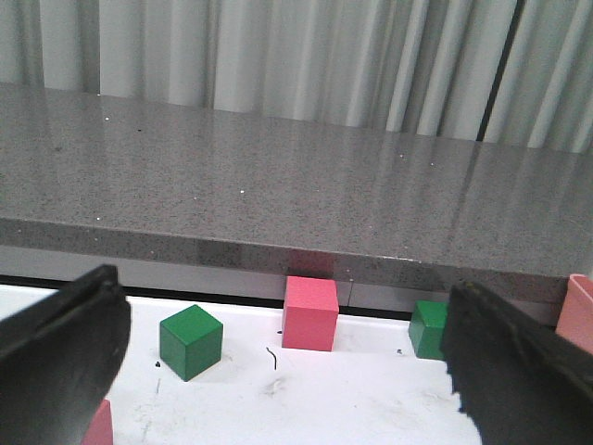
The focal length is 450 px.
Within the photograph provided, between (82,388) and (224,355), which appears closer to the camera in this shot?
(82,388)

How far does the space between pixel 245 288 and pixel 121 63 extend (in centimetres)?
74.5

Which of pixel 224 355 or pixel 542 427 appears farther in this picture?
pixel 224 355

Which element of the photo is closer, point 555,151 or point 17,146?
point 17,146

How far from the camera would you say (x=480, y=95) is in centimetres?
111.8

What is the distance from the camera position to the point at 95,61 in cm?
109.9

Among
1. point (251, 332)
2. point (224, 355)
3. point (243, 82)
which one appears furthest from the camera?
point (243, 82)

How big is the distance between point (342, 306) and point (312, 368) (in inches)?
4.39

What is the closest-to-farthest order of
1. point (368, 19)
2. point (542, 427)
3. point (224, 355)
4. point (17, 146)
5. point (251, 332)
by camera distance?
point (542, 427), point (224, 355), point (251, 332), point (17, 146), point (368, 19)

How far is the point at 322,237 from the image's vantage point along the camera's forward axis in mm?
584

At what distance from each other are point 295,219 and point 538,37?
83.8cm

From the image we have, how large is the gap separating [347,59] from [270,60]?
0.615ft

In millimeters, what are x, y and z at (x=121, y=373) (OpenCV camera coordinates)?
(-180, 175, 470)

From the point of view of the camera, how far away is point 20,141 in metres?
0.76

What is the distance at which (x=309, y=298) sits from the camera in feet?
1.71

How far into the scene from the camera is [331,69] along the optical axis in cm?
110.9

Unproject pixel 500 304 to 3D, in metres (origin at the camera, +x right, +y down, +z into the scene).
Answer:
(0.038, 0.019, 0.086)

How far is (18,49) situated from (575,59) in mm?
1323

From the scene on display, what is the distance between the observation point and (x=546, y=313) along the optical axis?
596 millimetres

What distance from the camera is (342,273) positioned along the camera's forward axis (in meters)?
0.57

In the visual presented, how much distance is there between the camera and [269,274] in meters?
0.57

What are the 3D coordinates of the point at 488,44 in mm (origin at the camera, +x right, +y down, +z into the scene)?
(445, -367, 1065)

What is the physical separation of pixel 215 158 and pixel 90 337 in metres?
0.73
